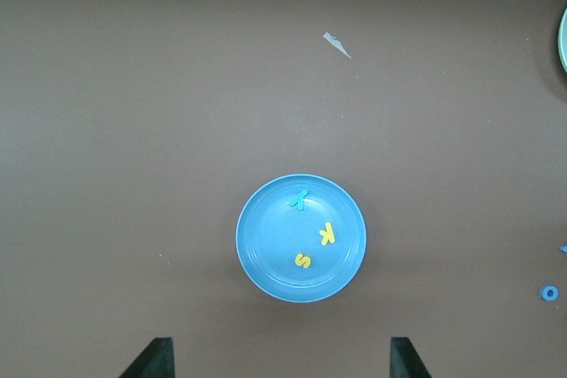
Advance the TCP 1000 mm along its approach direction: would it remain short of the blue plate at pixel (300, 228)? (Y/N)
N

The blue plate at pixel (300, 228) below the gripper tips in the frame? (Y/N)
N

